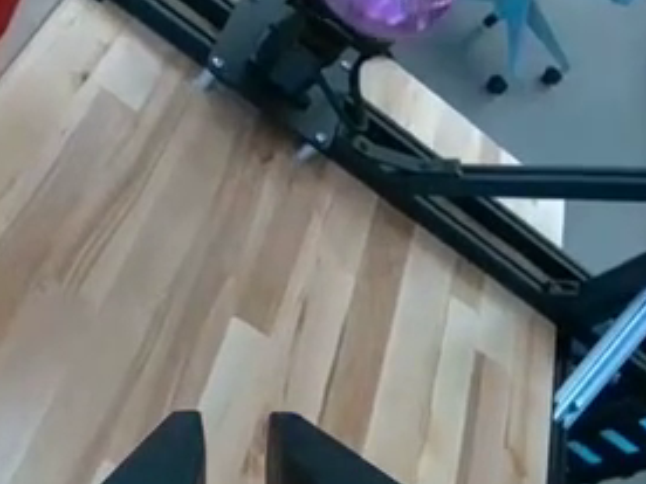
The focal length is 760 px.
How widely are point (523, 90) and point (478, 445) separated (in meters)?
2.474

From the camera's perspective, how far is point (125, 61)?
60.1cm

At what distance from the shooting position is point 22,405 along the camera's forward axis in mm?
415

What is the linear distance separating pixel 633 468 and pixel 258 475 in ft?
1.828

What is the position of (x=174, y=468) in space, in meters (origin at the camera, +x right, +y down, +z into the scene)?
(-0.016, 0.025, 0.081)

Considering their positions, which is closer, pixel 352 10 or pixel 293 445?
pixel 293 445

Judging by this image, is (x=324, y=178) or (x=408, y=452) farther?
(x=324, y=178)

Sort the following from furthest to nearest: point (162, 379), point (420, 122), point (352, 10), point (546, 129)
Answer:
point (546, 129) → point (420, 122) → point (162, 379) → point (352, 10)

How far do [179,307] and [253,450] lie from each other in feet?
0.363

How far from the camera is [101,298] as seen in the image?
48.4 cm

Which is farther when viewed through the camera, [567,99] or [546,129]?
[567,99]

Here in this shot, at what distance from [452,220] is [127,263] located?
34.3cm

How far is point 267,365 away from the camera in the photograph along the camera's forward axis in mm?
544

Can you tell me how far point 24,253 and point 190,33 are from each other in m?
0.263

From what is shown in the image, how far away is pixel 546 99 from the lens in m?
3.017

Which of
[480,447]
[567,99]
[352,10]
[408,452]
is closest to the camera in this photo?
[352,10]

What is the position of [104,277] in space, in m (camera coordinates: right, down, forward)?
(-0.146, 0.023, 0.492)

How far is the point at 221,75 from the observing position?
2.103ft

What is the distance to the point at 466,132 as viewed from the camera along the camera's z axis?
85.3 cm

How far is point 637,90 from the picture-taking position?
11.662ft

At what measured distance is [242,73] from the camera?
25.58 inches

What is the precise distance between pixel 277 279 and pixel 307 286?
29 millimetres

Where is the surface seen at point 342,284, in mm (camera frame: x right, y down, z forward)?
(14, 35, 634)
